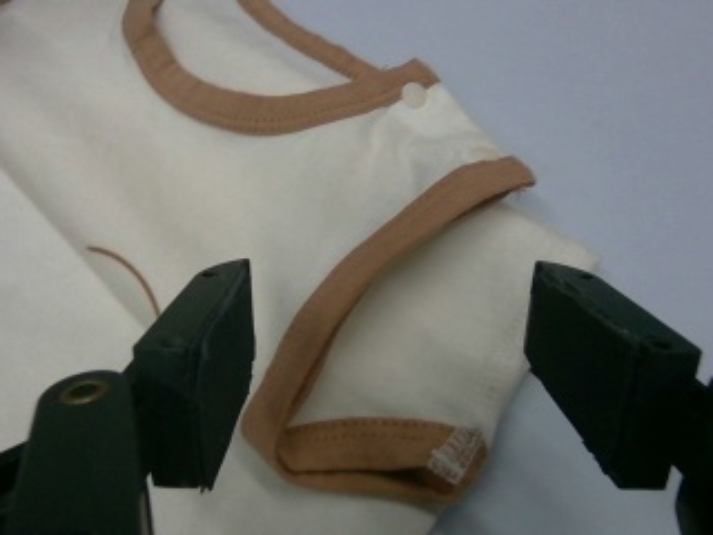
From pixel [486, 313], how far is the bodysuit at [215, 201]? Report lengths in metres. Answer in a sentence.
Between pixel [486, 313] and the bodysuit at [215, 201], the distance is 0.090 metres.
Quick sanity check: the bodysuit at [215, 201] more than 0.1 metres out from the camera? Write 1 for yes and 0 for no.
1
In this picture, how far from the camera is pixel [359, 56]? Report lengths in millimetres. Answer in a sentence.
The distance between the lens and pixel [359, 56] is 184 millimetres.
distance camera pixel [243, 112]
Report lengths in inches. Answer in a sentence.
The z-distance from the camera to pixel [243, 112] is 6.6 inches.
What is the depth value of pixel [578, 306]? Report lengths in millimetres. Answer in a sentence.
Pixel [578, 306] sits 81 millimetres from the camera.
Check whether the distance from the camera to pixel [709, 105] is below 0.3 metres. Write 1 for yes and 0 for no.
1
